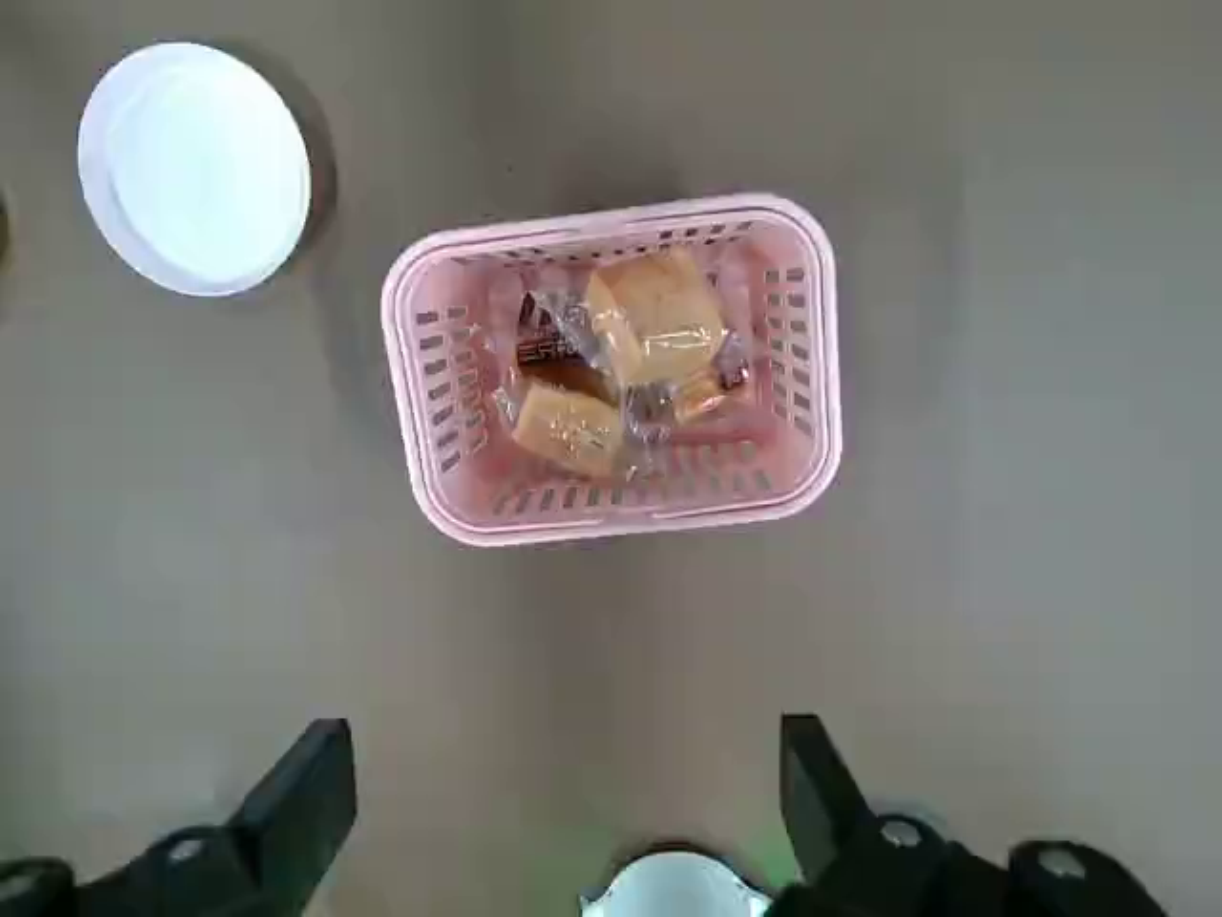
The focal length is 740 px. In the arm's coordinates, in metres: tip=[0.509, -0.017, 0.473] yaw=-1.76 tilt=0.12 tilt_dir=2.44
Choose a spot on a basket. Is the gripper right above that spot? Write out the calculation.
Basket: at (611, 520)
Spot straight below the gripper: (637, 410)
Offset right in the image ≈ -0.013 m
Offset up in the image ≈ -0.055 m
Image right, in the arm's axes = (cos(yaw), sin(yaw)) = (cos(-1.76), sin(-1.76)) = (-0.188, -0.982)
Image up, in the arm's axes = (-sin(yaw), cos(yaw)) = (0.982, -0.188)
Move = offset right × image right + offset up × image up = -0.013 × (-0.188, -0.982) + (-0.055) × (0.982, -0.188) = (-0.052, 0.023) m
Target = tip + move = (0.509, -0.017) + (-0.052, 0.023) = (0.457, 0.006) m
Distance to move = √((-0.052)² + 0.023²) = 0.057 m
Lined up (within 0.02 m)? 0.057 ≥ 0.02, so no
